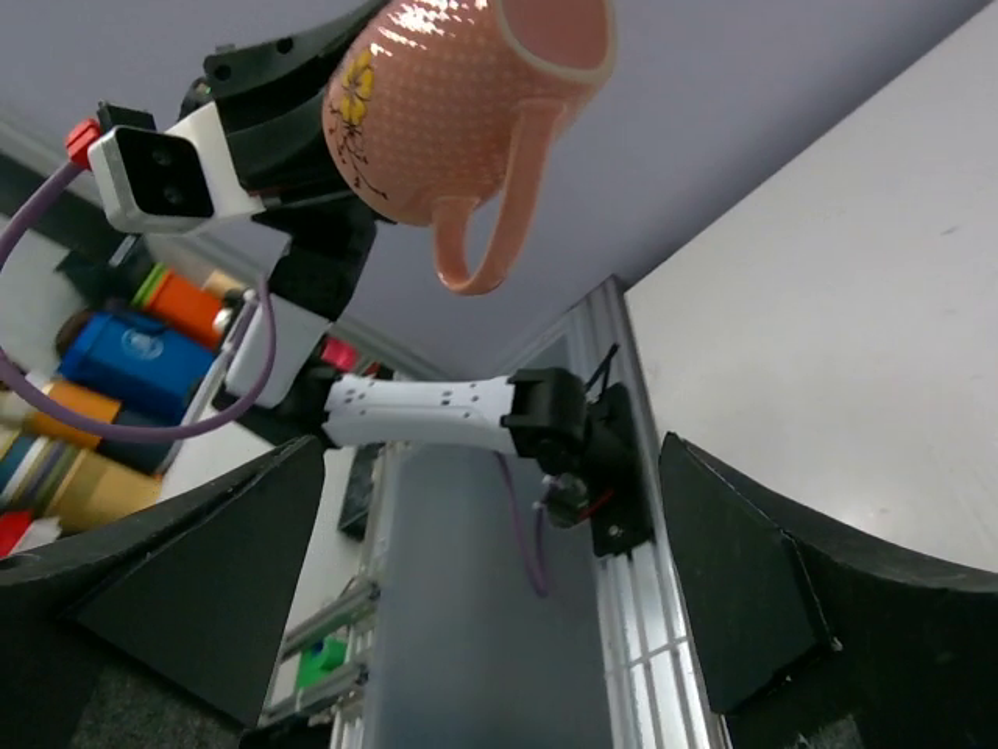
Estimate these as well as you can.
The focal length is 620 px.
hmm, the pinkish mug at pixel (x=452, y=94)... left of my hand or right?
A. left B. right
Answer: A
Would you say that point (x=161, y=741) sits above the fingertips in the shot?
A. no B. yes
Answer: A
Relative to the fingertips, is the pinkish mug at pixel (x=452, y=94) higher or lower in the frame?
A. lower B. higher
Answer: B
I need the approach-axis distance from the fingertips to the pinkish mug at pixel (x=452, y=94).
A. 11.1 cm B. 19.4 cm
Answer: A
